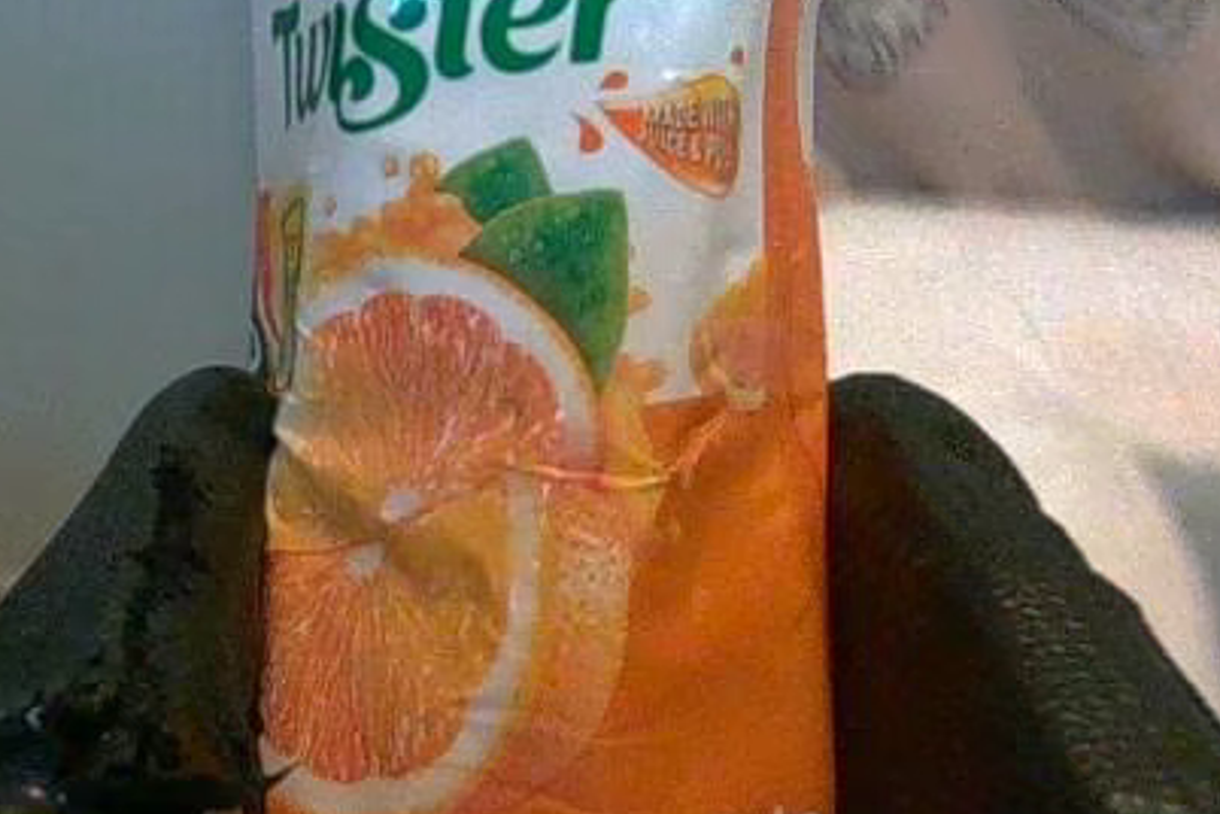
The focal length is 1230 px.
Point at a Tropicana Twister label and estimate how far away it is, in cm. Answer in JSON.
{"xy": [541, 344], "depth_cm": 7.8}
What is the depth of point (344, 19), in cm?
8.3
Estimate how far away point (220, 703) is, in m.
0.071
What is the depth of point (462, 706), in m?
0.076
